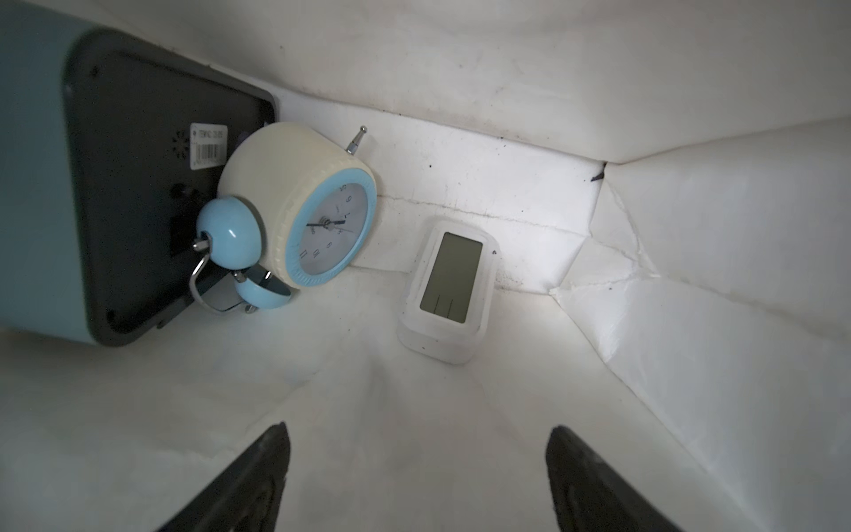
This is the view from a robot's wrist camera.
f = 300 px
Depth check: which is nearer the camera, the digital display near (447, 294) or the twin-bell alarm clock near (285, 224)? the twin-bell alarm clock
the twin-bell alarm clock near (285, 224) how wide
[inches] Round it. 4 inches
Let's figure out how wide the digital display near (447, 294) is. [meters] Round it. 0.03 meters
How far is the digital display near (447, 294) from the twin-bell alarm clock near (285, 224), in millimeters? 99 millimeters
